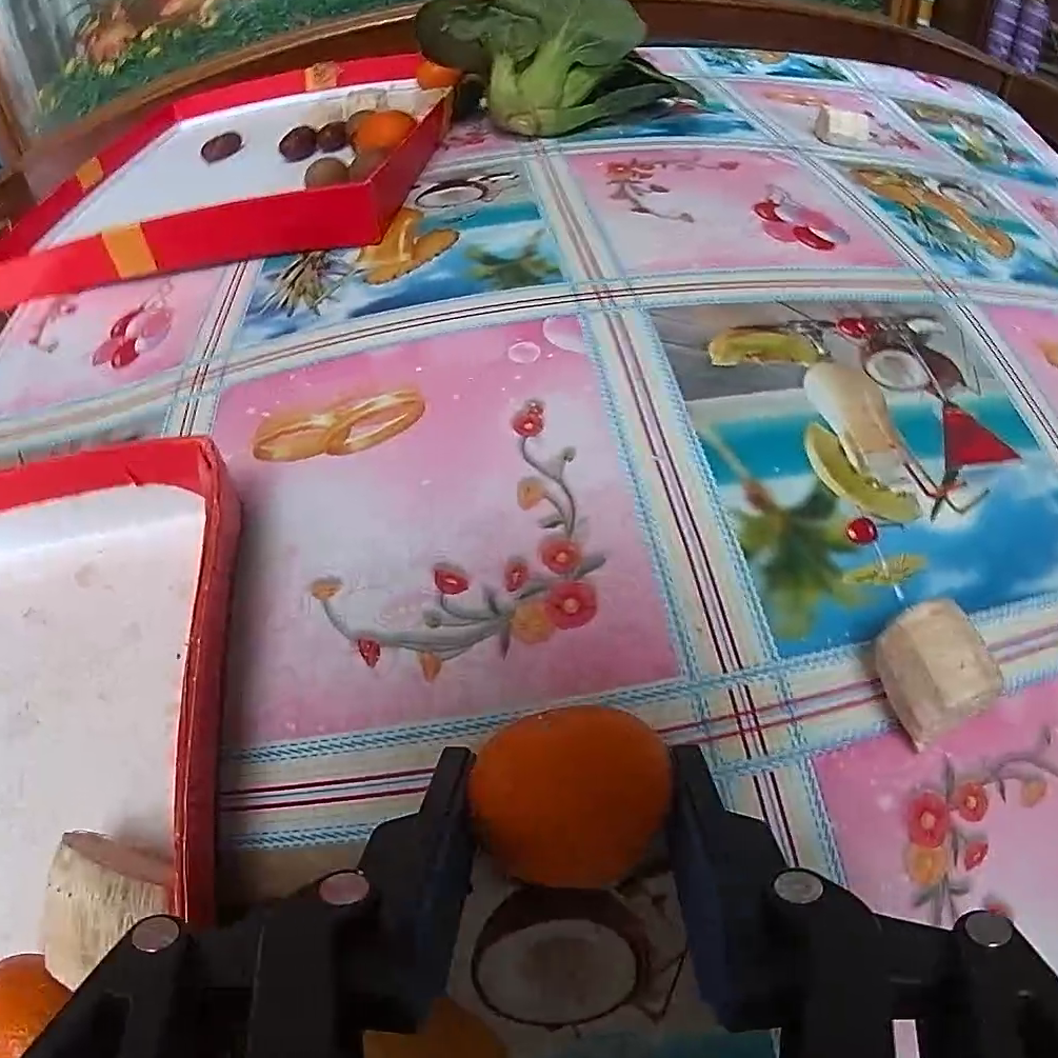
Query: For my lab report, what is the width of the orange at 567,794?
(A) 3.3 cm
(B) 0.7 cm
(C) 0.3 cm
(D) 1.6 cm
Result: A
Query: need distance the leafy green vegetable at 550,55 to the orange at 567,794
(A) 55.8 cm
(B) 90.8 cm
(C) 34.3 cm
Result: C
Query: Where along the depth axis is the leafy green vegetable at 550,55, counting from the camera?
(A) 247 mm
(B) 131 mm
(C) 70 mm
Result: A
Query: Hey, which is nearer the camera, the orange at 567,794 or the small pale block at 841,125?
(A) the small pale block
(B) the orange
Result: B
